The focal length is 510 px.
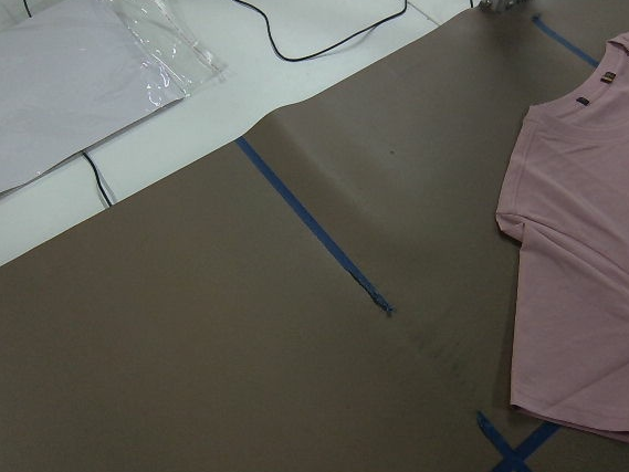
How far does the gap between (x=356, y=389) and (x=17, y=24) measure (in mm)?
788

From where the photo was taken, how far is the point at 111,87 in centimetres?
74.0

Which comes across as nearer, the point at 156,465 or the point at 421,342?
the point at 156,465

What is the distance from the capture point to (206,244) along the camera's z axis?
49.4cm

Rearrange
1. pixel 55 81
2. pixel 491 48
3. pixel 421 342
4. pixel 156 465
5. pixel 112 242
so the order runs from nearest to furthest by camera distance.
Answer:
pixel 156 465
pixel 421 342
pixel 112 242
pixel 491 48
pixel 55 81

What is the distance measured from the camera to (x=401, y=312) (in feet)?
1.501

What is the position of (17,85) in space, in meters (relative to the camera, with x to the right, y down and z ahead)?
(-0.434, -0.220, 0.740)

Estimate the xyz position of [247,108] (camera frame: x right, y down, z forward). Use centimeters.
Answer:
(-9.5, -17.9, 72.5)

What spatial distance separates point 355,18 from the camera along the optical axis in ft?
2.699

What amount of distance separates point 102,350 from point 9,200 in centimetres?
32.6

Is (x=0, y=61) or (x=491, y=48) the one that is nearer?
(x=491, y=48)

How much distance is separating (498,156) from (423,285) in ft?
0.576

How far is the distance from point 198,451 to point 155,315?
12.5 cm

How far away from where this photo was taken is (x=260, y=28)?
2.665 feet

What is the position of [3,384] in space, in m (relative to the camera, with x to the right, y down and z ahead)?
(-0.264, 0.126, 0.428)

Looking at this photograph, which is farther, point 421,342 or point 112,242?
point 112,242

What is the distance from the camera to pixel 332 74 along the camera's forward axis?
29.87 inches

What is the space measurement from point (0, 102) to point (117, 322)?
1.537ft

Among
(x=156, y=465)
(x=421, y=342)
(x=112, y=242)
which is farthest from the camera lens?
(x=112, y=242)

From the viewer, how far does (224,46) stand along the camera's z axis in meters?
0.791

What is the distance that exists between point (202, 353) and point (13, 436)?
163mm

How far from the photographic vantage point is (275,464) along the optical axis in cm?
39.4

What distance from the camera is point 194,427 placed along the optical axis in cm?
40.9
